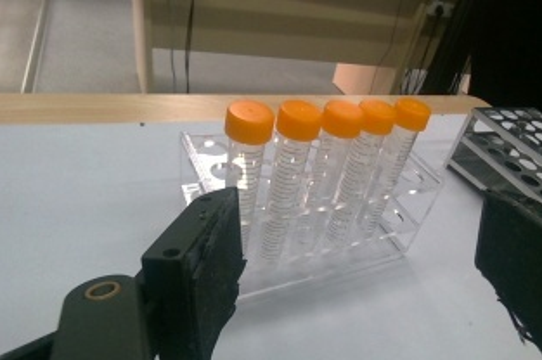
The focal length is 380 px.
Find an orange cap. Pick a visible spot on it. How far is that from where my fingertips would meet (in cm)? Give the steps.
Where the fingertips would meet: at (355, 214), depth ≈ 11.2 cm
Orange cap: at (250, 116), depth ≈ 16.0 cm
Forward = object depth - fingertip depth = 16.0 - 11.2 = 4.8 cm
Right of the fingertips ≈ -4.0 cm
Down from the fingertips ≈ -4.1 cm
Straight-line distance = sqrt(forward^2 + right^2 + down^2) = sqrt(4.8^2 + (-4.0)^2 + (-4.1)^2) = 7.5 cm
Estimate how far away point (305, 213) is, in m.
0.21
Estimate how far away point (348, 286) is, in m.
0.26
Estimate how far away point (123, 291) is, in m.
0.07
